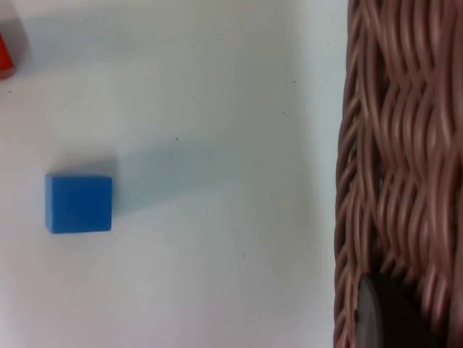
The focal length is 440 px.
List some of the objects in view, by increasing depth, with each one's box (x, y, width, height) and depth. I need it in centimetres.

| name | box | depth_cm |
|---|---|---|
| red block | [0, 35, 14, 44] | 20.8 |
| blue cube | [46, 174, 66, 59] | 22.2 |

